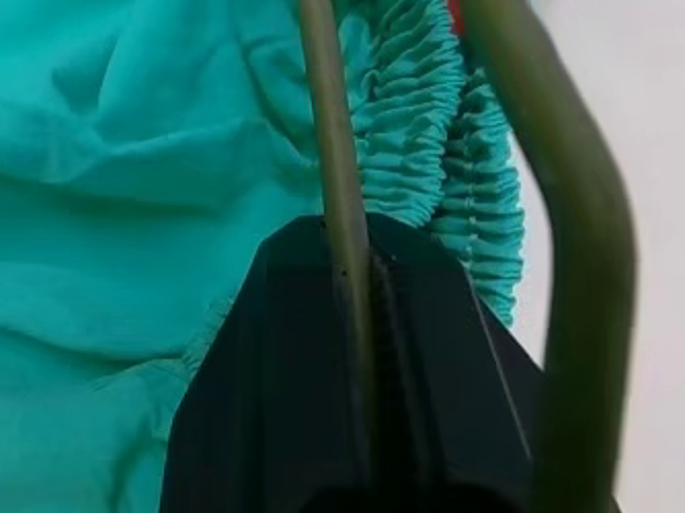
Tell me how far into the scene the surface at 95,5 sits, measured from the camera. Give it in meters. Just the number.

0.124

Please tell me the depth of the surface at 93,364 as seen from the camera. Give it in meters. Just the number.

0.119

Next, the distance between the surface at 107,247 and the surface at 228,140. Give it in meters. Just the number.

0.025

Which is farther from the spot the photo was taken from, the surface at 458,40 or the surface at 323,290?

surface at 458,40

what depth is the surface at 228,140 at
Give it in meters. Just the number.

0.121

